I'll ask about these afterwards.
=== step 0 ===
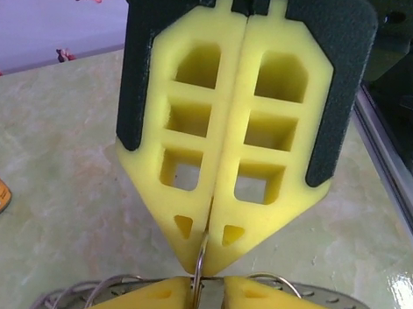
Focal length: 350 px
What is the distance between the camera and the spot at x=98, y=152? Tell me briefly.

Looks like 43.5 cm.

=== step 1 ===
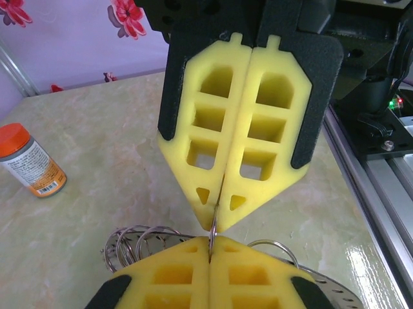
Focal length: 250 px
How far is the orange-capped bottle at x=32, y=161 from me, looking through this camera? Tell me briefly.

The camera is 34.8 cm from the orange-capped bottle at x=32, y=161.

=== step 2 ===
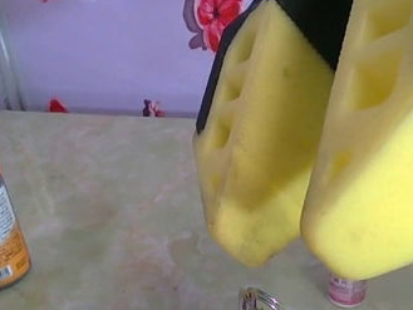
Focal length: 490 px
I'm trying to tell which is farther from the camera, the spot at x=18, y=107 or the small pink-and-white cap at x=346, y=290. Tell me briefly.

I think the spot at x=18, y=107.

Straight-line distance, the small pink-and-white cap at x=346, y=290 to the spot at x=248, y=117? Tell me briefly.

Approximately 26.9 cm.

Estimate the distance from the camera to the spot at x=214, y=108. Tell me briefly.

Around 12.7 cm.

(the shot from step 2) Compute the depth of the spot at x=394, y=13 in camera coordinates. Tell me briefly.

Estimated at 8.3 cm.

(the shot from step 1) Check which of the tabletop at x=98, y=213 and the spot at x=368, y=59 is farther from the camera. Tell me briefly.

I think the tabletop at x=98, y=213.

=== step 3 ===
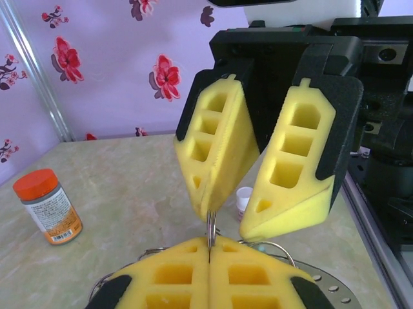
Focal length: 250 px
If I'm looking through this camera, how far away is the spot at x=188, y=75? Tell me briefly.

Roughly 65.2 cm.

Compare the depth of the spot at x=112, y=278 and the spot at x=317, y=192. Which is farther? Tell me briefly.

I think the spot at x=317, y=192.

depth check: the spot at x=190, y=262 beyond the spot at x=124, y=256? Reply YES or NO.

NO

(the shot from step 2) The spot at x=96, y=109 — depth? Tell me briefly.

Somewhere near 82.2 cm.

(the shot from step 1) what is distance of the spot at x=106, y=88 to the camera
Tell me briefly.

The depth is 63.3 cm.

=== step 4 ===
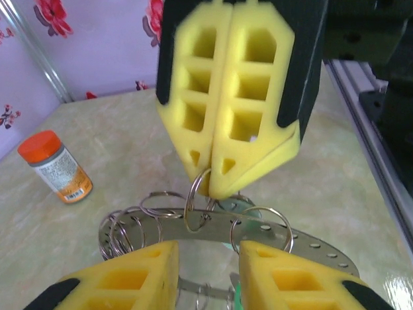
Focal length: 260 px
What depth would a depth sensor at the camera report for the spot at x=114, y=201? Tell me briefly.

Maybe 38.7 cm.

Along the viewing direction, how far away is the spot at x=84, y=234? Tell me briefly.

Close to 35.3 cm.

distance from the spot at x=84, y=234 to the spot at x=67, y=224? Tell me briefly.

Roughly 4.1 cm in a straight line.

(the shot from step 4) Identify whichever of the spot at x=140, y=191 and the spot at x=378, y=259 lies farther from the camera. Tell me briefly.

The spot at x=140, y=191, I'd say.

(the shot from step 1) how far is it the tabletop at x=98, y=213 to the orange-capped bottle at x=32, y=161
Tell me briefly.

About 11.6 cm.

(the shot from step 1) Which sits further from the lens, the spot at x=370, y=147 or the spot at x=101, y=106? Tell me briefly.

The spot at x=101, y=106, I'd say.

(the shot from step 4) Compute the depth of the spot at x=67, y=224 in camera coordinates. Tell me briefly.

Estimated at 37.4 cm.

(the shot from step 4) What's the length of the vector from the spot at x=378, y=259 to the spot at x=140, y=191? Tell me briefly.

About 30.2 cm.

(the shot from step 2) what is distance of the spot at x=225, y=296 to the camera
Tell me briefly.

Maybe 37.3 cm.

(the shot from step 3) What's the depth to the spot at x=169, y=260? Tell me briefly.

7.2 cm or so.

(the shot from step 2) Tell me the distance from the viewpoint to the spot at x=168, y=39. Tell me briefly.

The spot at x=168, y=39 sits about 72.5 cm away.

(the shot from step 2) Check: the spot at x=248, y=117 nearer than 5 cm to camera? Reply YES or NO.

NO

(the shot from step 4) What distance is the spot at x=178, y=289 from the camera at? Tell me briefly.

Roughly 26.4 cm from the viewpoint.

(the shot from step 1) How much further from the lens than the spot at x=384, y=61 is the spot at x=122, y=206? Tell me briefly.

About 6.1 cm.

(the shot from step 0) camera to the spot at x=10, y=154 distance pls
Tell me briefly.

The depth is 47.4 cm.

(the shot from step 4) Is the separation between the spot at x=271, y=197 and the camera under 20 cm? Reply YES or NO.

NO

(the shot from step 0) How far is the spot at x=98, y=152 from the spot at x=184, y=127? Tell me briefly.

Just about 37.1 cm.

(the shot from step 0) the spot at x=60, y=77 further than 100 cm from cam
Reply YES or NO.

NO

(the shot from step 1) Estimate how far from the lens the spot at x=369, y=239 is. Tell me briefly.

Maybe 24.9 cm.

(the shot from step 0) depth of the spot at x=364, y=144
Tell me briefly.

35.5 cm, roughly.

